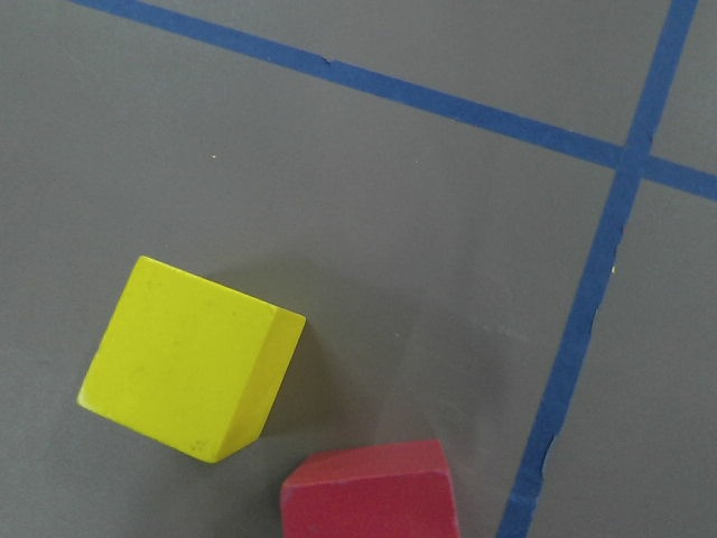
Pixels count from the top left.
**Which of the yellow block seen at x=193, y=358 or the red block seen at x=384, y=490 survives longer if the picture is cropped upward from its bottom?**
the yellow block

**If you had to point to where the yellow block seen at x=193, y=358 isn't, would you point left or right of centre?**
right

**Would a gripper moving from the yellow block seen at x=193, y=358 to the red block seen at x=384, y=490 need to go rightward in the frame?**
yes

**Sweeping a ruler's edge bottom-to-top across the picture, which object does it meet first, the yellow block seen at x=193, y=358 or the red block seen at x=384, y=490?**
the red block

